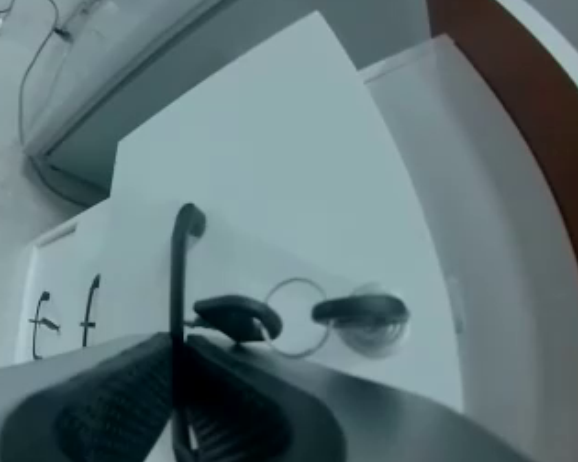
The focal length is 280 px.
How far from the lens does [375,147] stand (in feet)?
0.395

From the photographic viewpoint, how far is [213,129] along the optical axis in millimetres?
143

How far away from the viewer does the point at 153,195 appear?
0.147 meters

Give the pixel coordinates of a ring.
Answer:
[327, 316]

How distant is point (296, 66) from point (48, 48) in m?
0.926

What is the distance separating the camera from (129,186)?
162 mm

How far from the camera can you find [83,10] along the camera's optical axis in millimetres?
537

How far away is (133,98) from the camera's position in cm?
38.2

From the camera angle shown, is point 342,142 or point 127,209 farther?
point 127,209

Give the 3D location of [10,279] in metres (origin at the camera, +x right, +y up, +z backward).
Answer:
(-0.542, -0.122, -0.371)

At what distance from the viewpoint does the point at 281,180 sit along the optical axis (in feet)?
0.413

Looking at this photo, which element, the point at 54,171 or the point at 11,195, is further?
the point at 54,171

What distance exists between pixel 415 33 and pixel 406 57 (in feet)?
1.022

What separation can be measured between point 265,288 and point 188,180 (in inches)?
2.79

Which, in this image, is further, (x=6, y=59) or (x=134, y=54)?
(x=6, y=59)

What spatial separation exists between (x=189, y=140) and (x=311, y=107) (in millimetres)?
70

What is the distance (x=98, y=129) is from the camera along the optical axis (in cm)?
42.3

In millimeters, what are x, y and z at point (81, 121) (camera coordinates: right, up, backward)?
(-376, 207, -394)
